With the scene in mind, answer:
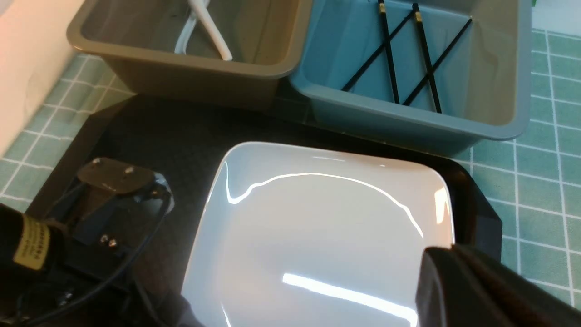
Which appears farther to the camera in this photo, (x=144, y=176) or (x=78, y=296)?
(x=144, y=176)

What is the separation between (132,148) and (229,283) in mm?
188

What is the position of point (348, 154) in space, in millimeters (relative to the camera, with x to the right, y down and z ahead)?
(53, -17, 436)

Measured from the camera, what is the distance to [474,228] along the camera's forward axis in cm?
39.9

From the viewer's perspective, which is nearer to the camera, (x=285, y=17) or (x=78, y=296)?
(x=78, y=296)

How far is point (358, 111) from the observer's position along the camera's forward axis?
40.2 centimetres

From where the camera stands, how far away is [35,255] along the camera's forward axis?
23.3cm

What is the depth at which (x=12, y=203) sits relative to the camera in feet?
1.391

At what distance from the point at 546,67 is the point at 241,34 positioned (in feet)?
1.308

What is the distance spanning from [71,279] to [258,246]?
176mm

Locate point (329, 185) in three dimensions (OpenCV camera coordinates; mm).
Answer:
(32, 16, 427)

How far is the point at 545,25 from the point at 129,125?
1.852ft

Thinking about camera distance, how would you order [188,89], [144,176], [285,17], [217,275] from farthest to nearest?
[285,17] → [188,89] → [217,275] → [144,176]

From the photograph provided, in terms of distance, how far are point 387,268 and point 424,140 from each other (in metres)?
0.136

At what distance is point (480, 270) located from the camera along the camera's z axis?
0.284 feet

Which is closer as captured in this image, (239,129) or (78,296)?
(78,296)

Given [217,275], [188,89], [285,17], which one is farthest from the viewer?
[285,17]

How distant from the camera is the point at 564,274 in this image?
1.328ft

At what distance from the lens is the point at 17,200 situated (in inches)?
16.77

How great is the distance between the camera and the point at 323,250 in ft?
1.294

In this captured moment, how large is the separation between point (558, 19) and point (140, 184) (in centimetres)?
60.3

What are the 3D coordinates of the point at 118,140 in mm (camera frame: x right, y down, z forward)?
(-197, -33, 451)

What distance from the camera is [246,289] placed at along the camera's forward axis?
377 mm
